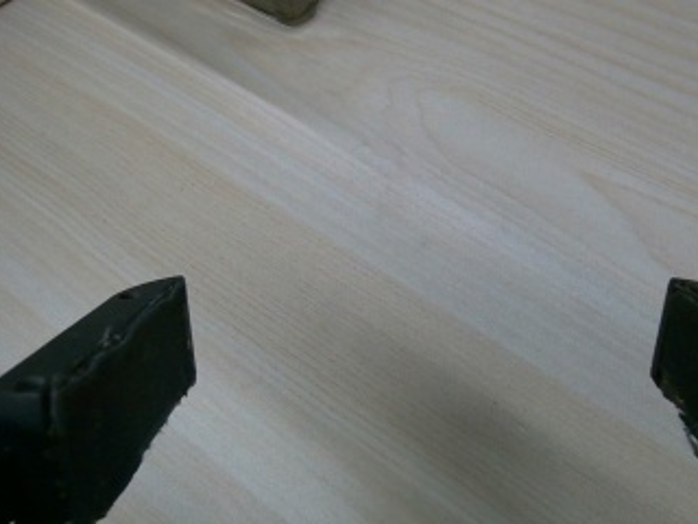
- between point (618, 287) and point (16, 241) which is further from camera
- Point (16, 241)
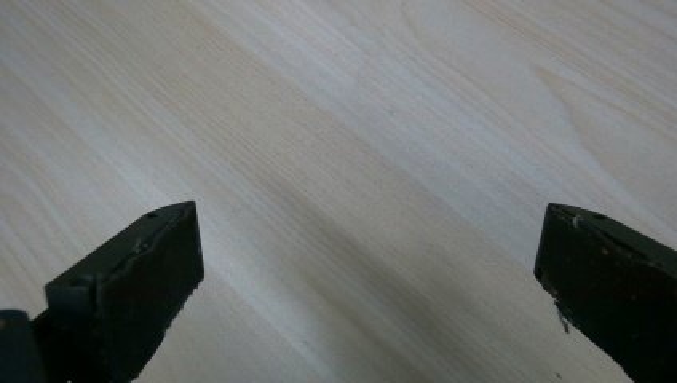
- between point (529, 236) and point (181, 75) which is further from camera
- Point (181, 75)
